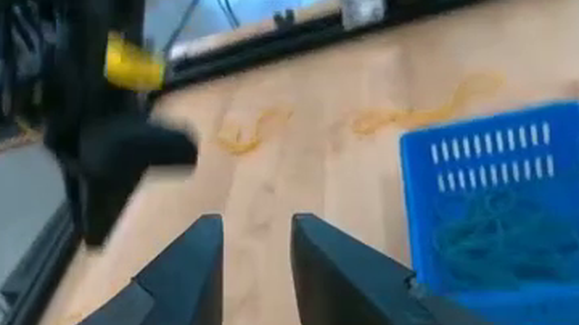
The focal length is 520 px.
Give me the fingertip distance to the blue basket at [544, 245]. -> 28 cm.
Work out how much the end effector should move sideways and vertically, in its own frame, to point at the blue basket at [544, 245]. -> Right 19 cm, then down 10 cm.
